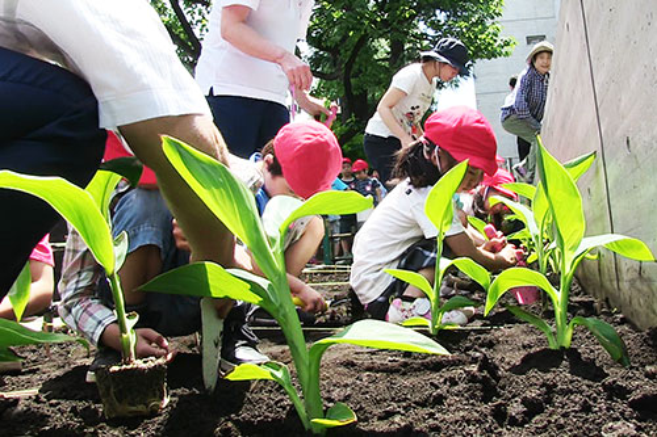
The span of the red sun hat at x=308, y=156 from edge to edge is 0.19 m.
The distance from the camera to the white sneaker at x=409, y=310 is 2.78 m.
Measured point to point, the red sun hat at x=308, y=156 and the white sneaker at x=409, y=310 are 0.56 m apart.
